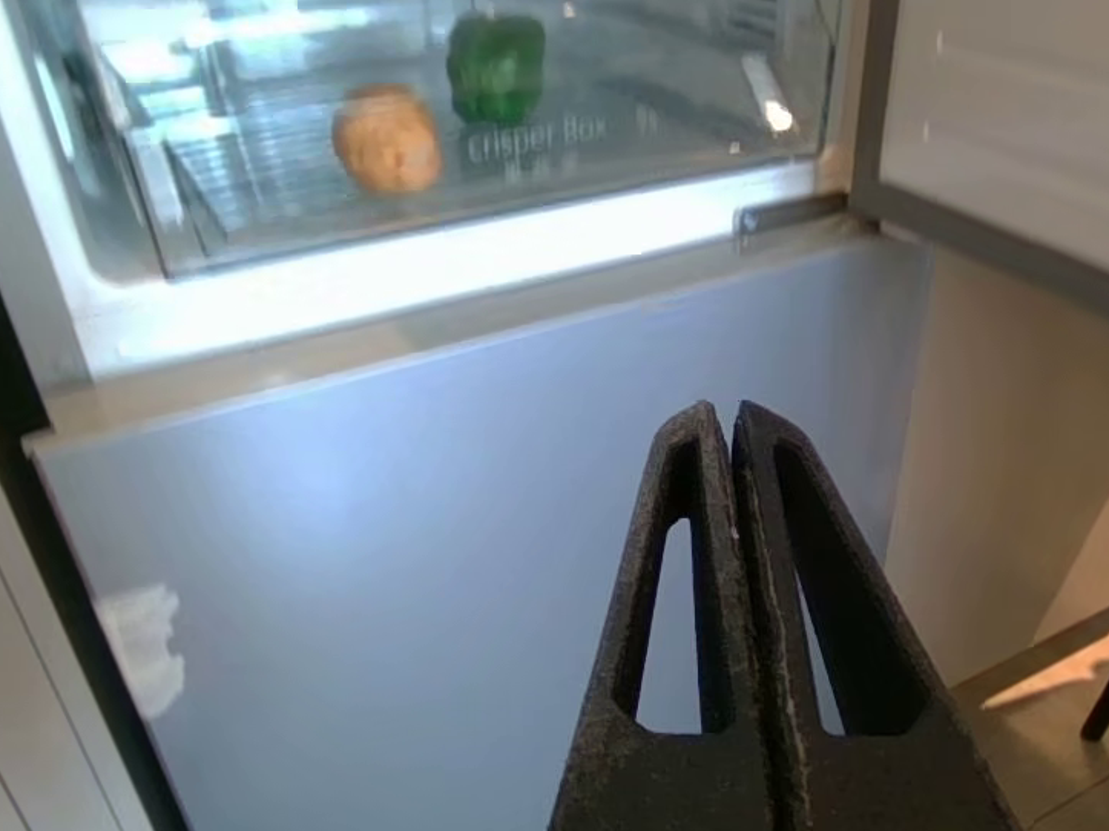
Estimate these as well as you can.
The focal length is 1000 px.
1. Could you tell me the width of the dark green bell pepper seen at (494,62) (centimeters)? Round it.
6 centimeters
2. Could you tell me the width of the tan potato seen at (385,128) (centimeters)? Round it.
6 centimeters
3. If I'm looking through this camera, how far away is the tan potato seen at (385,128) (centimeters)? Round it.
59 centimeters
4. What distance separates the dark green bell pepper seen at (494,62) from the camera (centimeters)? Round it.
61 centimeters
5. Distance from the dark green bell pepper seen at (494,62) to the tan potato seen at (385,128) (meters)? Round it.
0.08 meters
